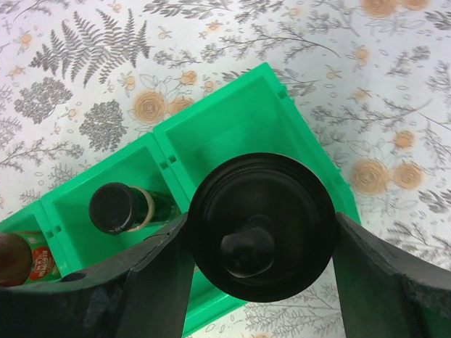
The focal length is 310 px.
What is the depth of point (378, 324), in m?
0.082
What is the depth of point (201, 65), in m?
0.368
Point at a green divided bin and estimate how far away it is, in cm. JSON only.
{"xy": [246, 120], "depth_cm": 34.7}
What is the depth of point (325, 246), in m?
0.124
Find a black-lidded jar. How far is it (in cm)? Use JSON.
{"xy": [128, 208], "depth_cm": 24.5}
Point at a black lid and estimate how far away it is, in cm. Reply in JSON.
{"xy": [261, 228], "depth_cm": 10.6}
